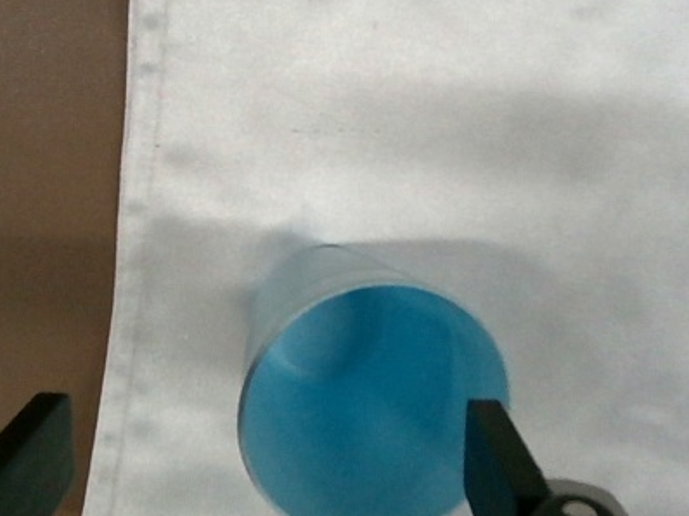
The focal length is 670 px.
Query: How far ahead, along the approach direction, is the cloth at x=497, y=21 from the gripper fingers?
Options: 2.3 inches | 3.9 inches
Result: 3.9 inches
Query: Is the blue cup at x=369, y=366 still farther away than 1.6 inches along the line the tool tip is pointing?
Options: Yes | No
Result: Yes
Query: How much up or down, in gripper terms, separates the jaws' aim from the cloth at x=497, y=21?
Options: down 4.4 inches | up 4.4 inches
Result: up 4.4 inches
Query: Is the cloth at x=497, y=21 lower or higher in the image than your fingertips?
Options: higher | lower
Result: higher
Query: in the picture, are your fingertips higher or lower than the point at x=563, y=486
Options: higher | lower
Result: higher
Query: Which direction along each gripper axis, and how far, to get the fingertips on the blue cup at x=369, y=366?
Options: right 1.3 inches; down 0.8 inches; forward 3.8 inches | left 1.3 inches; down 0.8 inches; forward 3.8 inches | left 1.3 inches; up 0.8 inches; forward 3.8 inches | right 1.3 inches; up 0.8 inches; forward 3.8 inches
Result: right 1.3 inches; down 0.8 inches; forward 3.8 inches
